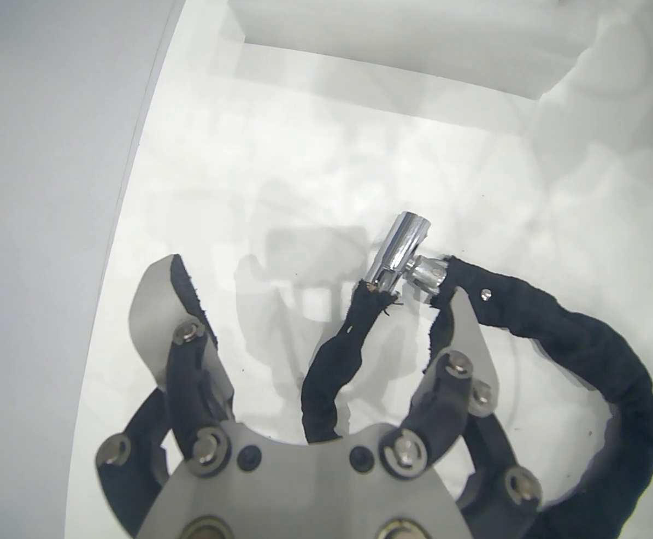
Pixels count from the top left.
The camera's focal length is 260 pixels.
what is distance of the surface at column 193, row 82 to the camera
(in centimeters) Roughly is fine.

Its depth is about 19 cm.

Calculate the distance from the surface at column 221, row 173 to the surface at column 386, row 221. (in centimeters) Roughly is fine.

approx 12 cm

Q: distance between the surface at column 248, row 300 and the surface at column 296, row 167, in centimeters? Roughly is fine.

It's about 10 cm.

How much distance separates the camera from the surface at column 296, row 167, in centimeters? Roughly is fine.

Around 18 cm.

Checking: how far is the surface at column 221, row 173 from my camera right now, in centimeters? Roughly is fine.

Somewhere near 19 cm.

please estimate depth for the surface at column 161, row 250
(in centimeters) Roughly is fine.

It's roughly 19 cm from the lens.

